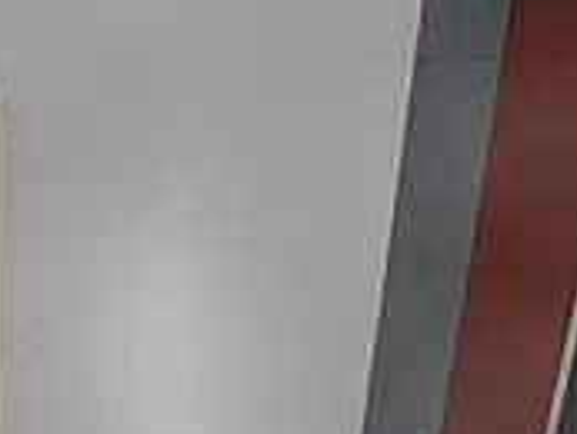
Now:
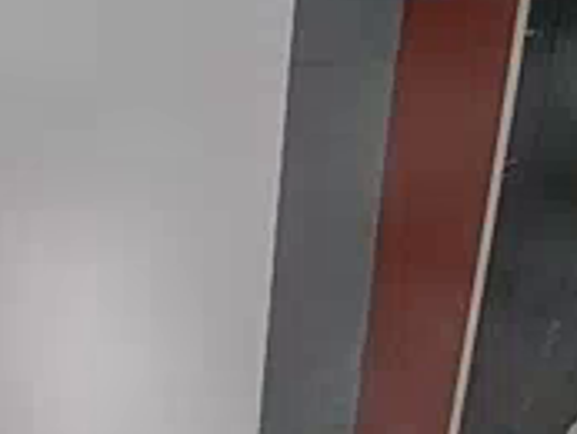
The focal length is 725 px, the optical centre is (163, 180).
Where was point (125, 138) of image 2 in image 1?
[243, 111]
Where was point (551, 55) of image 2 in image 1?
out of view
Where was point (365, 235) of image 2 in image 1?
[459, 244]
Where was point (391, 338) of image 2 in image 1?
[482, 354]
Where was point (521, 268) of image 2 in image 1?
out of view
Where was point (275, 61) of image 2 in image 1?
[399, 40]
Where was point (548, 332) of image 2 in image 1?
out of view
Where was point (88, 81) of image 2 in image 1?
[210, 49]
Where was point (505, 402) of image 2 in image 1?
out of view
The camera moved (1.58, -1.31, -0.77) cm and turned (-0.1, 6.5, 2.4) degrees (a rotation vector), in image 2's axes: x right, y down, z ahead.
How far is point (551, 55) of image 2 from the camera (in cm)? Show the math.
Same point in image 1: out of view, so can't triangulate
Estimated depth ≈ 298.4 cm
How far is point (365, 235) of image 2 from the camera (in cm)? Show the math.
Same point in image 1: (459, 244)
Lens distortion: small
With the camera's turn undone = (459, 244) rotated by (0.1, -6.5, -2.4) degrees = (369, 230)
Shift in y = 230 - 235 = -5 px, too small to triangulate
Estimated depth ≈ 218.5 cm
